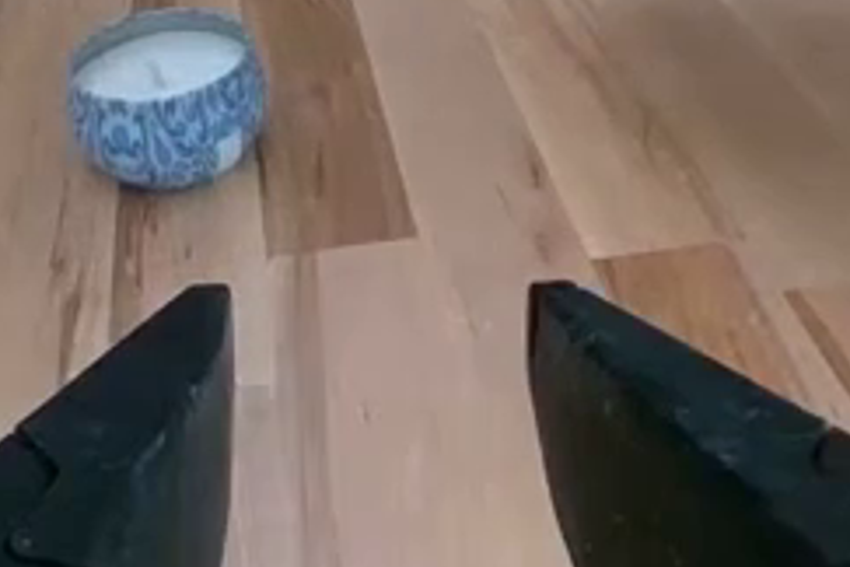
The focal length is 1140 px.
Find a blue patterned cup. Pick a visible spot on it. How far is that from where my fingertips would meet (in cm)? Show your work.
Where the fingertips would meet: pixel (403, 326), depth ≈ 10.9 cm
Blue patterned cup: pixel (166, 75), depth ≈ 35.8 cm
Forward = object depth − fingertip depth = 35.8 − 10.9 = 24.9 cm
Right of the fingertips ≈ -5.0 cm
Down from the fingertips ≈ -3.6 cm
Distance = √(forward² + right² + down²) = √(24.9² + (-5.0)² + (-3.6)²) = 25.7 cm
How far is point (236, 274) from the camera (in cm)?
32.3
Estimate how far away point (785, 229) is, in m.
0.317
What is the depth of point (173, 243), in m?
0.337
